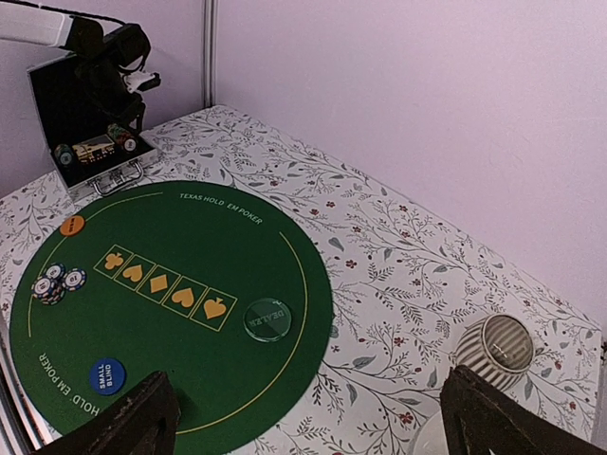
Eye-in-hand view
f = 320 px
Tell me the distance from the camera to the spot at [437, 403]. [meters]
0.334

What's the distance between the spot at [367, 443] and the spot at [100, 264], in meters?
0.435

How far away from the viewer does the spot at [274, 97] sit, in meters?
0.746

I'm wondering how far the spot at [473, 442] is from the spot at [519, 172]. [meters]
0.514

